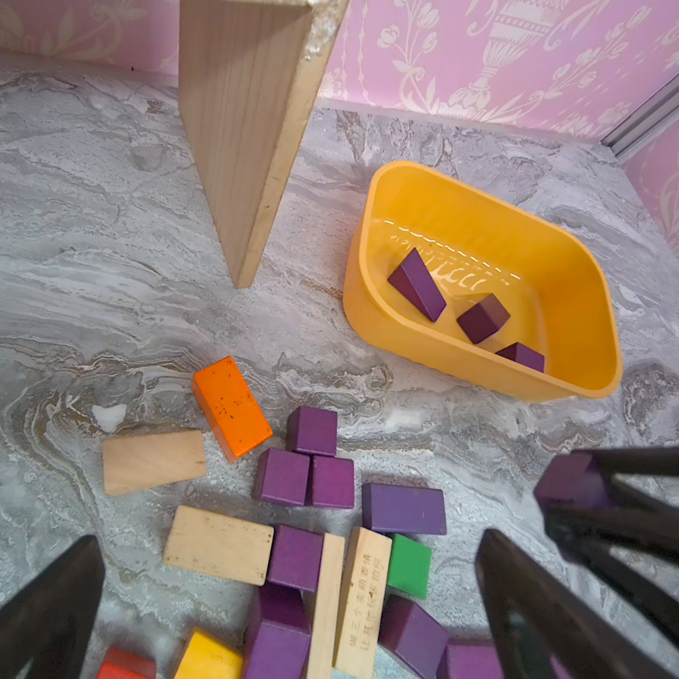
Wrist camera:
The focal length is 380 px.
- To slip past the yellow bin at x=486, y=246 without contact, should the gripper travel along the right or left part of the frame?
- left
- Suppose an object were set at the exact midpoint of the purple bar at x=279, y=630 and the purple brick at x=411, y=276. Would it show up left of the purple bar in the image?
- no
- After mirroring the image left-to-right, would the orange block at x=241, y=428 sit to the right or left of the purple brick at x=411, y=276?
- right
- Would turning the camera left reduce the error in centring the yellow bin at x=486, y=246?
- no
